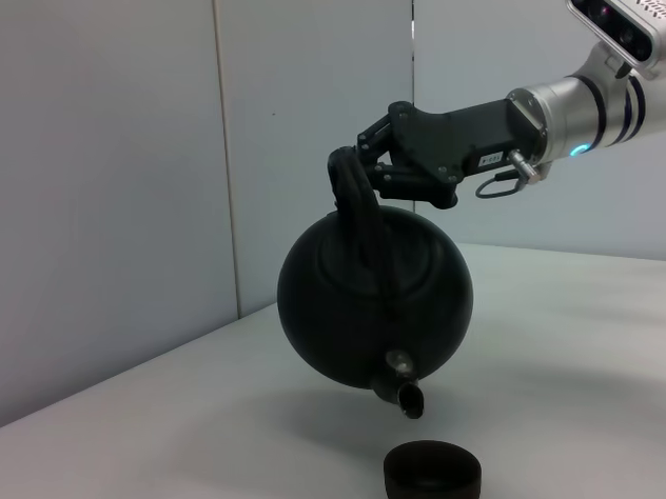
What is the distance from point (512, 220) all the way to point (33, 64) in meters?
0.664

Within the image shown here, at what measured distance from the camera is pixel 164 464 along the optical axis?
40.9cm

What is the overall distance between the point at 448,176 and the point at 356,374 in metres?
0.137

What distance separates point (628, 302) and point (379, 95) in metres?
0.410

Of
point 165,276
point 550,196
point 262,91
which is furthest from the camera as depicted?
point 550,196

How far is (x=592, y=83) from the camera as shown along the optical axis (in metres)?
0.431

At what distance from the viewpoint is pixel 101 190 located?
0.525 m

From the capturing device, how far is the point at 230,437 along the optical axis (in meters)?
0.438

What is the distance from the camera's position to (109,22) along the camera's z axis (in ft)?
1.690

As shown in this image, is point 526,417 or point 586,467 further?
point 526,417

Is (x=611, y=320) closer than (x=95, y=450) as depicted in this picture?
No

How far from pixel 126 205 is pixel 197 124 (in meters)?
0.108

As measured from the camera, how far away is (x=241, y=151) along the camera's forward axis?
65.6 cm

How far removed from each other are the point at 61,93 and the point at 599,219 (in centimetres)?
67.5

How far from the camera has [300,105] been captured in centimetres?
72.9

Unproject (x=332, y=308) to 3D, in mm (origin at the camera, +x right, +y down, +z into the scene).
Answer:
(0, 35, 376)

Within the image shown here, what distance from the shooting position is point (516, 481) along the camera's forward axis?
0.375 metres

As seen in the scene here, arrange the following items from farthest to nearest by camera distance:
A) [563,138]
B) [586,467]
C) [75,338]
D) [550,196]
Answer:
[550,196]
[75,338]
[563,138]
[586,467]

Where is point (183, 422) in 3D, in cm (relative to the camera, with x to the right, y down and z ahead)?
(-10.7, 12.5, 46.2)

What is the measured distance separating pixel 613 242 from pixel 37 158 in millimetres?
704

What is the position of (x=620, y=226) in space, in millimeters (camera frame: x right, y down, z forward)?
(374, -30, 850)

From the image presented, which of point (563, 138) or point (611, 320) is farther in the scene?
point (611, 320)

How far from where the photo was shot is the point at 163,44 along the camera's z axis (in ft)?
1.841
